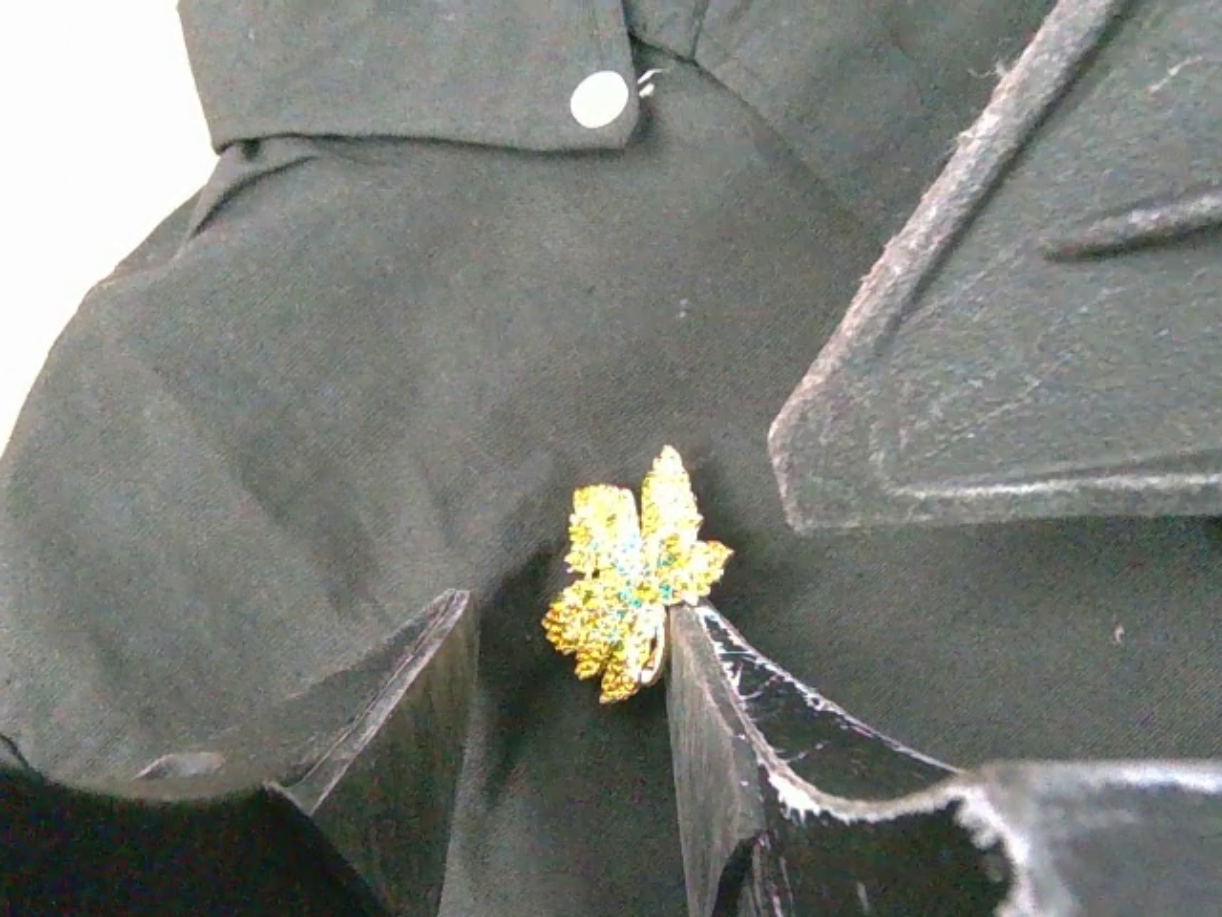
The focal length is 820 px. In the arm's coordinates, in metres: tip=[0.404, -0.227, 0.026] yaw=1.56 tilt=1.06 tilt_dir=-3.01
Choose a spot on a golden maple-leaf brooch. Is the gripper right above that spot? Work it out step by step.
Golden maple-leaf brooch: at (632, 574)
Going straight down, the gripper lands at: (570, 605)
Error right in the picture: about 0.013 m
Error up in the picture: about 0.004 m
Picture right, in the arm's axes = (cos(yaw), sin(yaw)) = (cos(1.56), sin(1.56)) = (0.011, 1.000)
Picture up, in the arm's axes = (-sin(yaw), cos(yaw)) = (-1.000, 0.011)
Move = error right * picture right + error up * picture up = 0.013 * (0.011, 1.000) + 0.004 * (-1.000, 0.011) = (-0.004, 0.013) m
Goal = tip + move = (0.404, -0.227) + (-0.004, 0.013) = (0.400, -0.214) m
Length of the move = sqrt((-0.004)^2 + 0.013^2) = 0.014 m
Lined up (within 0.02 m)? 0.014 < 0.02, so yes
